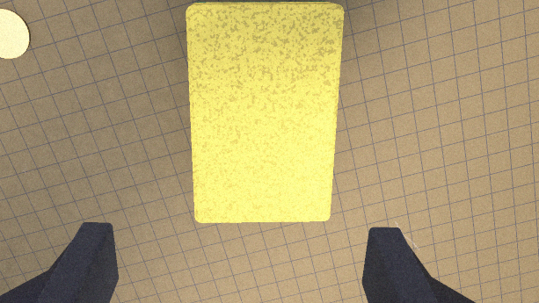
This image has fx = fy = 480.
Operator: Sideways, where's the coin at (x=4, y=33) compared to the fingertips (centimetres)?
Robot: Left 11.7 cm
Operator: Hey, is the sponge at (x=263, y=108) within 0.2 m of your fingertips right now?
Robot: Yes
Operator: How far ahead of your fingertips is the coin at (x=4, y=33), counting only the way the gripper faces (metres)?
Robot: 0.136 m
